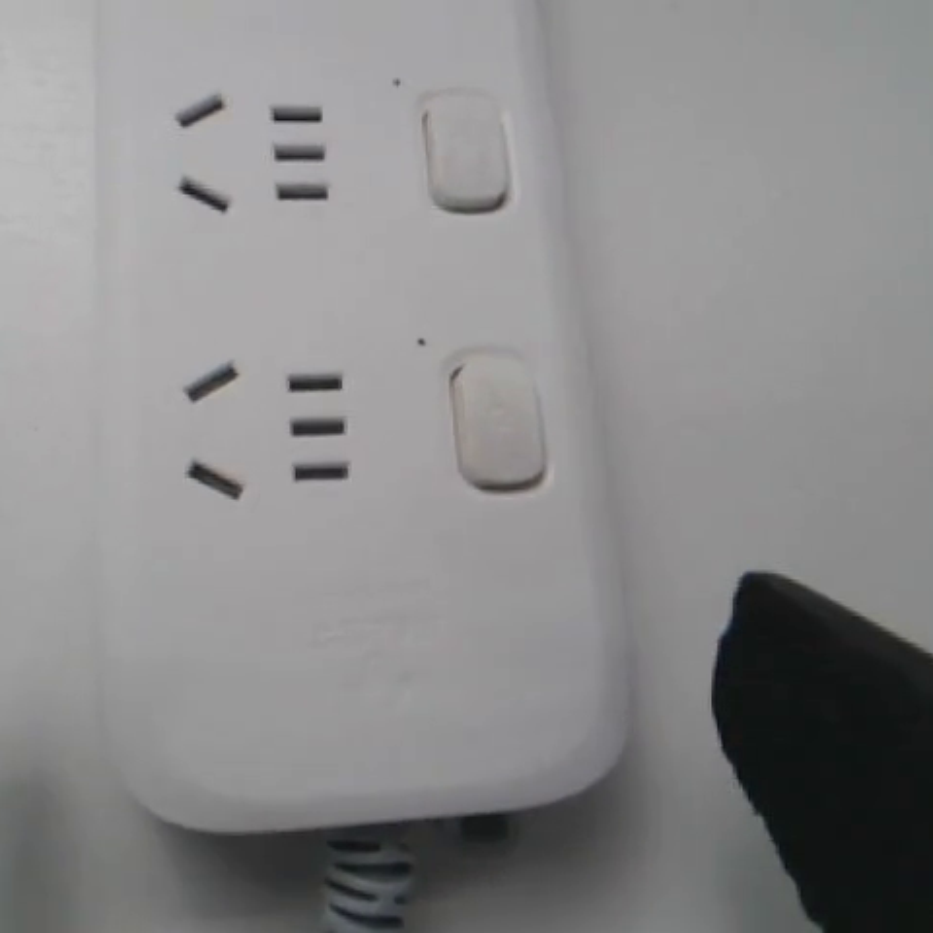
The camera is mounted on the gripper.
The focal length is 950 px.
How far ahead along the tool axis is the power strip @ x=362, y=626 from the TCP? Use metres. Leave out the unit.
0.006
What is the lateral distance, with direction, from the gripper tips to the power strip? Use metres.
0.002 to the right
